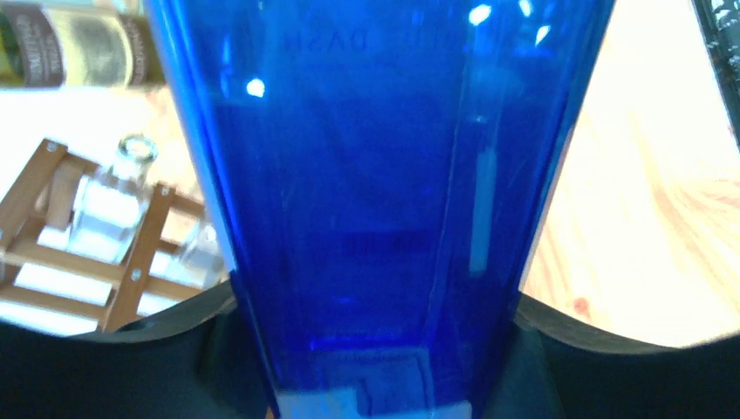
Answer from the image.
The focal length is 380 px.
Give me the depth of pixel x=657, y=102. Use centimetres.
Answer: 23.6 cm
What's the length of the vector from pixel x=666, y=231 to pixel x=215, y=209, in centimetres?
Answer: 29.5 cm
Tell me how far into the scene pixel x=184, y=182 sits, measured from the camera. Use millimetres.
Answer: 543 mm
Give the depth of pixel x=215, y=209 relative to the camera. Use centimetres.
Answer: 7.0 cm
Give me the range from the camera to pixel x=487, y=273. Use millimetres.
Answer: 79 mm
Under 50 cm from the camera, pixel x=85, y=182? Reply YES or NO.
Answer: YES
